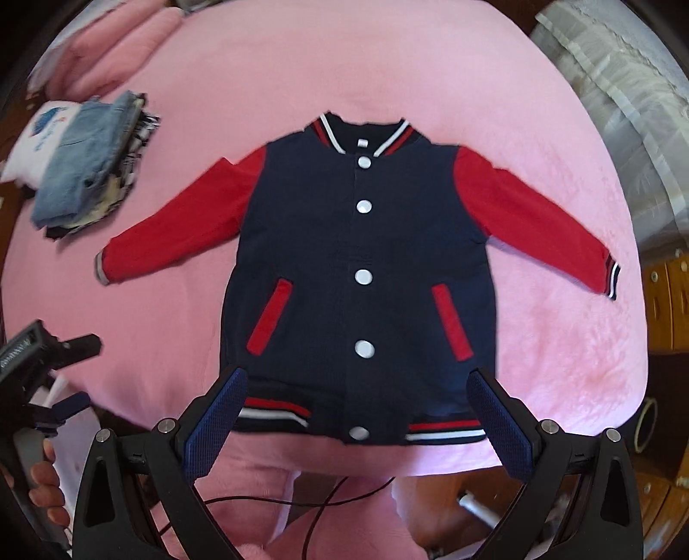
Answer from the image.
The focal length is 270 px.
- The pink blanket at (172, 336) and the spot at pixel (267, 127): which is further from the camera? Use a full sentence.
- Between the pink blanket at (172, 336) and the spot at pixel (267, 127), the object deeper in the scene is the spot at pixel (267, 127).
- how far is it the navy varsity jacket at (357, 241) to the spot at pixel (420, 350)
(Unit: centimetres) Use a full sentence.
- The navy varsity jacket at (357, 241) and the spot at pixel (420, 350) are 13.9 cm apart.
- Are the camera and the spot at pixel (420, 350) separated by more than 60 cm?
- no
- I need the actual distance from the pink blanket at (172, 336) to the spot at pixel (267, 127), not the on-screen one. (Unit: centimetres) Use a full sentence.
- From the pink blanket at (172, 336) to the spot at pixel (267, 127) it is 35.2 cm.
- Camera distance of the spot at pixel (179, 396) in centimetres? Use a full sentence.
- The z-distance from the camera to the spot at pixel (179, 396) is 29.0 cm.
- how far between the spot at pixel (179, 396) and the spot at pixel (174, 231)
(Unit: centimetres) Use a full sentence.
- The vector from the spot at pixel (179, 396) to the spot at pixel (174, 231) has a length of 24.0 cm.
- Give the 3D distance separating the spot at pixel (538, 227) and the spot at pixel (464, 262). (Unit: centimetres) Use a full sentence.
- In the real scene, the spot at pixel (538, 227) and the spot at pixel (464, 262) are separated by 14.0 cm, point to point.
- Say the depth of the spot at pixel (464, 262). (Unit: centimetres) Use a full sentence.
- The spot at pixel (464, 262) lies at roughly 29.2 cm from the camera.
